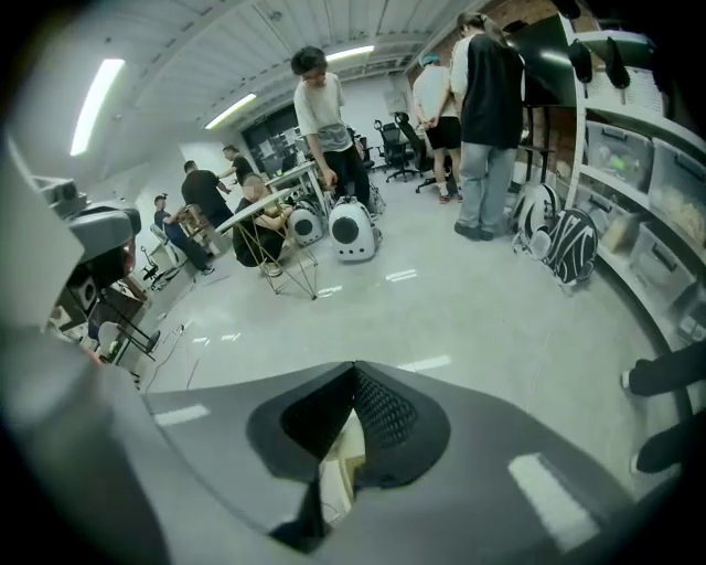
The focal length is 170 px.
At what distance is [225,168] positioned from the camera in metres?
2.775

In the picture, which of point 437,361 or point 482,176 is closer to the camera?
point 437,361

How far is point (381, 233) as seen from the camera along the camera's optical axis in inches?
56.53

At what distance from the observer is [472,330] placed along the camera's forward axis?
0.644 m

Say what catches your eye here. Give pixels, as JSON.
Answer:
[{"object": "bin", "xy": [342, 469]}]

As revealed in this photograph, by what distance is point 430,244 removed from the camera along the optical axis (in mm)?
1178

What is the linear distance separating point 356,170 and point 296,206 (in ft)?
2.266

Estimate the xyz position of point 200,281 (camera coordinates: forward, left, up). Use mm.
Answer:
(2188, 2596, -38)

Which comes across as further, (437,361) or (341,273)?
(341,273)

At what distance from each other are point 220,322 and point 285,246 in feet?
3.642

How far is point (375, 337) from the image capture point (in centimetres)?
77.3

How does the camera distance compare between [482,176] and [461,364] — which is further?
[482,176]

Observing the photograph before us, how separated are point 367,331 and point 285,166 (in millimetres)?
2087

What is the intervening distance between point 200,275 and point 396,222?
3466 millimetres

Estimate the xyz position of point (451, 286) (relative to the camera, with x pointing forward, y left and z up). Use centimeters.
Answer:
(85.2, -53.8, -3.7)

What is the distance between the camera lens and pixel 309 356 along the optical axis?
78.9 centimetres

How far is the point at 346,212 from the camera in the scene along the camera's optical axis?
3.545 feet

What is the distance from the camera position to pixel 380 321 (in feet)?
2.730
